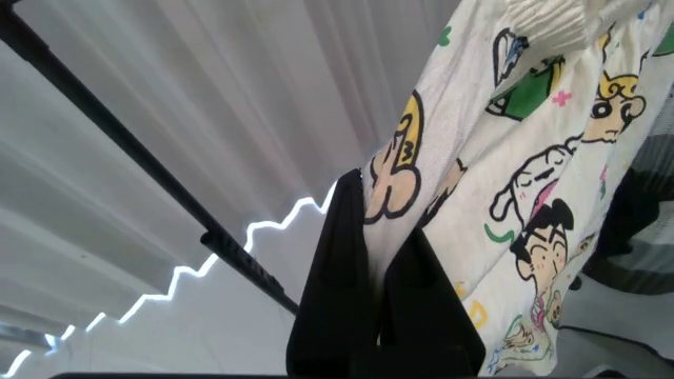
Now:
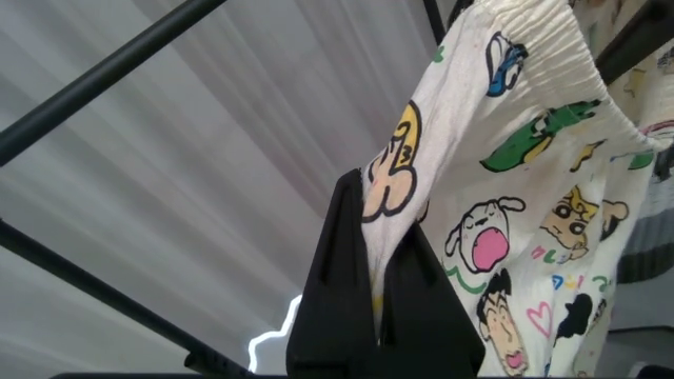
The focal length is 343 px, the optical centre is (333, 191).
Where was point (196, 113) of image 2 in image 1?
out of view
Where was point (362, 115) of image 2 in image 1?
[430, 34]
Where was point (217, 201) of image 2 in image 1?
[254, 82]
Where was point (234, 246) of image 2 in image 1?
[259, 133]
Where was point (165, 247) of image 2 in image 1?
[193, 114]
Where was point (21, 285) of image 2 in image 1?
[51, 110]
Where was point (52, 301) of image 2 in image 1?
[77, 134]
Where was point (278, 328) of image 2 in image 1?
[279, 221]
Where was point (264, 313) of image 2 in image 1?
[271, 203]
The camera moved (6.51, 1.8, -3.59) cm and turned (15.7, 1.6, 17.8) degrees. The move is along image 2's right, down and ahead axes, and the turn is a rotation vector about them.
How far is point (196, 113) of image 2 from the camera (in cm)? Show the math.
Match in image 1: out of view, so can't triangulate
Depth by eye ≈ 107.6 cm
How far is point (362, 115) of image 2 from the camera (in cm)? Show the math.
Match in image 1: (430, 34)
Lens distortion: small
Corrected for the turn = (430, 34) rotated by (-15.7, -1.6, -17.8) degrees = (378, 119)
Shift in x = 378 - 362 = 16 px
Pixels from centre = 378 - 333 = 45 px
Depth = (focal length × move right - pixels from centre × move ahead) / shift = (343 × 6.51 - 45 × (-3.59)) / 16 = (2232.93 - (-161.55)) / 16 = 2394.48 / 16 = 149.7 cm
